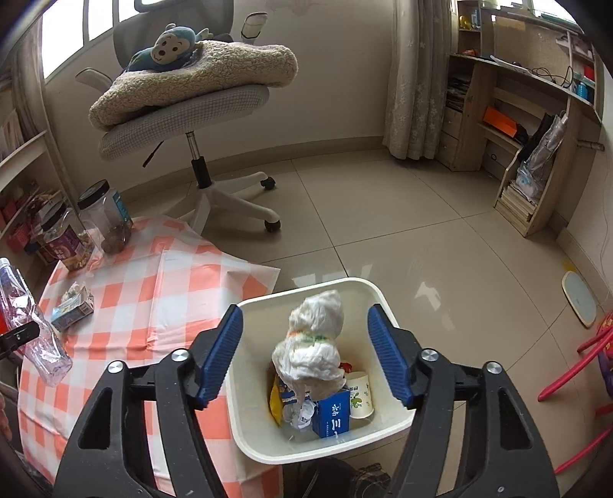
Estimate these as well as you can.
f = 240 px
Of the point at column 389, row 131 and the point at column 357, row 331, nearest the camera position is the point at column 357, row 331.
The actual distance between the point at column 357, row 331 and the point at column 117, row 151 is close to 63.8cm.
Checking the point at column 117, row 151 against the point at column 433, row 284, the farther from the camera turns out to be the point at column 433, row 284.
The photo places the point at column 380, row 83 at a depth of 107.0cm.
